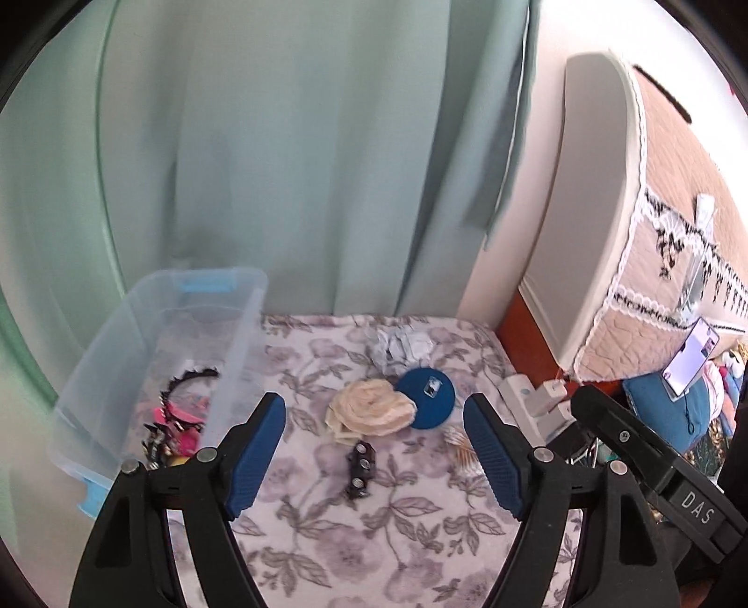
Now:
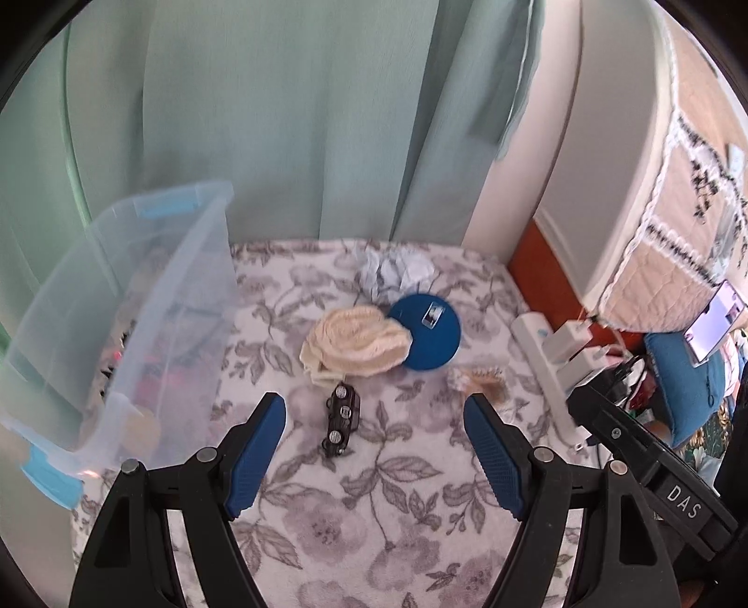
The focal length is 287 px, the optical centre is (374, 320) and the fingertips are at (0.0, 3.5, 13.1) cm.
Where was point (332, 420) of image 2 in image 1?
[354, 470]
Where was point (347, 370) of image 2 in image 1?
[364, 431]
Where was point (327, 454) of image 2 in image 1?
[349, 497]
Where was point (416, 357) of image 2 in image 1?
[419, 420]
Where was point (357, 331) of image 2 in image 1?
[373, 401]
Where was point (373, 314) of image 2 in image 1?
[385, 386]
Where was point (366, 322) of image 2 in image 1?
[380, 393]
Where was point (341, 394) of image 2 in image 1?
[362, 450]
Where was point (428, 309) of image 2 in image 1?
[429, 382]
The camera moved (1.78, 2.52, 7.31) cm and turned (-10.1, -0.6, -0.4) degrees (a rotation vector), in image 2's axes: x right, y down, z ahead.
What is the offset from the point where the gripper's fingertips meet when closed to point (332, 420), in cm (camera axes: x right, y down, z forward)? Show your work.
Same point in image 1: (354, 470)
Lens distortion: noticeable, but triangulation still works here
Corrected for the turn = (354, 470) rotated by (10.1, 0.6, 0.4) degrees = (358, 410)
Disparity in x = 358 - 332 = 26 px
Pixels from centre = 358 - 374 = -16 px
Depth = (focal length * move right - pixels from centre * move ahead) / disparity = (287 * 1.78 - (-16) * 7.31) / 26 = (510.86 - (-116.96)) / 26 = 627.82 / 26 = 24.1 cm
Right of the camera ~ -3.7 cm
Down from the camera ~ 8.8 cm
Offset = (right, down, depth) - fingertips = (-3.7, 8.8, 24.1) - (0.0, 3.5, 13.1) = (-3.7, 5.3, 11.0) cm
Between the fingers? no
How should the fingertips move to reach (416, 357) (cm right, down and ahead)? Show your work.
Same point in image 1: (419, 420)
Lens distortion: small
Corrected for the turn = (419, 420) rotated by (10.1, 0.6, 0.4) degrees = (420, 366)
Disparity in y = 366 - 357 = 9 px, too small to triangulate
Depth ~ 27.3 cm
Right of the camera = (x - centre x) * depth / focal length = (416 - 374) * 27.3 / 287 = 4.0 cm
Down from the camera = (y - centre y) * depth / focal length = (357 - 320) * 27.3 / 287 = 3.5 cm
Offset = (right, down, depth) - fingertips = (4.0, 3.5, 27.3) - (0.0, 3.5, 13.1) = (4.0, 0.0, 14.2) cm
Between the fingers? no
